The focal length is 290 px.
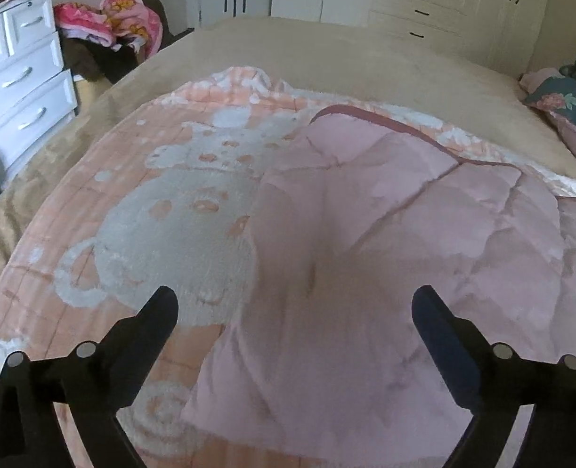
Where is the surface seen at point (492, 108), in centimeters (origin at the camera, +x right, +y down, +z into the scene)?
(61.8, -36.3, 65.0)

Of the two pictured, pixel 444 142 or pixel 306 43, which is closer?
pixel 444 142

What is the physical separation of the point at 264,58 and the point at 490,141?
58.0 centimetres

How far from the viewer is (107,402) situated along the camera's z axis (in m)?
0.050

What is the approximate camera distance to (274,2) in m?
1.729

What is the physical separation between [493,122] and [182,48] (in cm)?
89.7

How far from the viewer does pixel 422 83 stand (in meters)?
0.663

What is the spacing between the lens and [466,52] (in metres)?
1.727

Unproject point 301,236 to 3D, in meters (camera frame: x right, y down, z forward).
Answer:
(0.009, 0.002, 0.209)

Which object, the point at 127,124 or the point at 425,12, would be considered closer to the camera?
the point at 127,124

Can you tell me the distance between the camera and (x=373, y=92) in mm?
555

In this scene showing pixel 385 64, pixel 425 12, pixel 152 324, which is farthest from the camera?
pixel 425 12

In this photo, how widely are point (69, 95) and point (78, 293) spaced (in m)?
1.222

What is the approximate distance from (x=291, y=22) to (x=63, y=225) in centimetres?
121.7

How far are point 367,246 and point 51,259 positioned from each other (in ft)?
1.000

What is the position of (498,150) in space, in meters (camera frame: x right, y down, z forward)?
(0.404, -0.151, 0.431)

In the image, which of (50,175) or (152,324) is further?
(50,175)

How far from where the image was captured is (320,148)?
260 mm

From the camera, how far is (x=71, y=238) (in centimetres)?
24.7

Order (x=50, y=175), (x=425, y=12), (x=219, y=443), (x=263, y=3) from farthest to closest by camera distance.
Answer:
(x=263, y=3) → (x=425, y=12) → (x=50, y=175) → (x=219, y=443)

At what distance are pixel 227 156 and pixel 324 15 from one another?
7.102 feet

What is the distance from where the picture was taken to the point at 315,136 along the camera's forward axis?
0.867 feet

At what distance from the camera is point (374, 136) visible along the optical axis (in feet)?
0.832
